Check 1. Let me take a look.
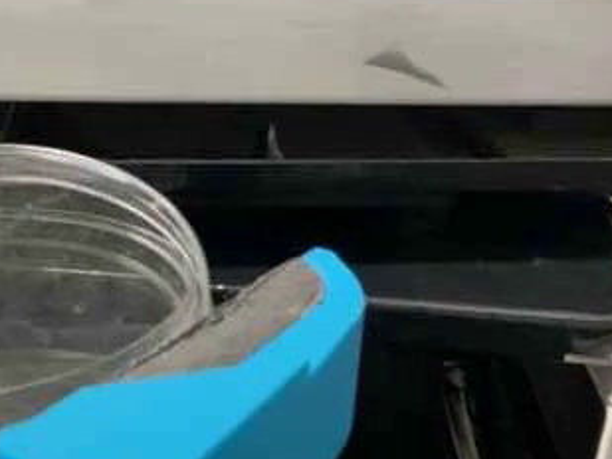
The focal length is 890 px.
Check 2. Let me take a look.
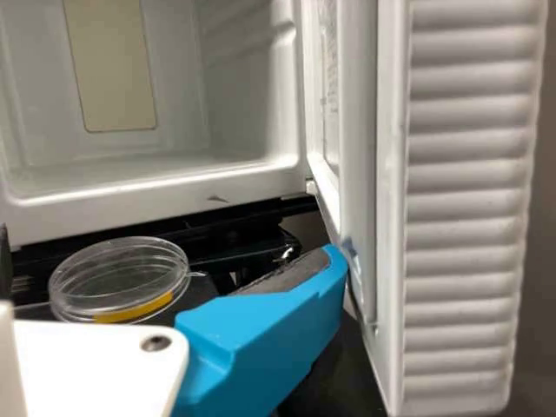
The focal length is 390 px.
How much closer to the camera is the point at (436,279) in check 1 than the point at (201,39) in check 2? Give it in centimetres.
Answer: 37.2 cm
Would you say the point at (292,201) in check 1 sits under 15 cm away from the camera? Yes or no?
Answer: no
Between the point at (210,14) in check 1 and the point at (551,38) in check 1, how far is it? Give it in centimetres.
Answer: 9.0 cm
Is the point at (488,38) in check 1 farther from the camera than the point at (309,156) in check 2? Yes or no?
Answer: no
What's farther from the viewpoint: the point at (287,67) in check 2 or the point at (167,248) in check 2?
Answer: the point at (287,67) in check 2
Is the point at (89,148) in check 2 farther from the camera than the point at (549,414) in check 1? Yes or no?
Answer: yes
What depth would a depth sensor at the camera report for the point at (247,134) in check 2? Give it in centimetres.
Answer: 53.2 cm
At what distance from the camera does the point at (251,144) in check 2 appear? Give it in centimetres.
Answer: 52.3 cm
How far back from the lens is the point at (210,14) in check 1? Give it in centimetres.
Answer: 21.4 cm
